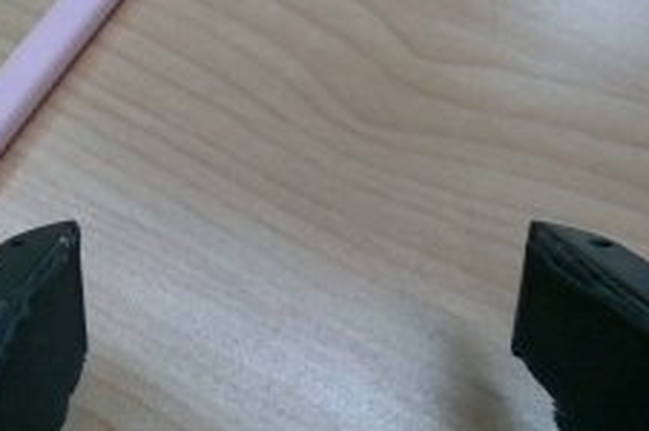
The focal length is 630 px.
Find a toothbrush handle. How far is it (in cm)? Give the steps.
Position in the image: (55, 38)
Edges: (23, 40), (64, 73)
Apparent span = sqrt((64 - 23)^2 + (73 - 40)^2) = 53 px
Actual span: about 1.2 cm
Depth = focal length * actual span / apparent span = 630 * 1.2 / 53 = 14.3 cm
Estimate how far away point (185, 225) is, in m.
0.13
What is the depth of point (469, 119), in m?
0.14
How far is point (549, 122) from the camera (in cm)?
14.3
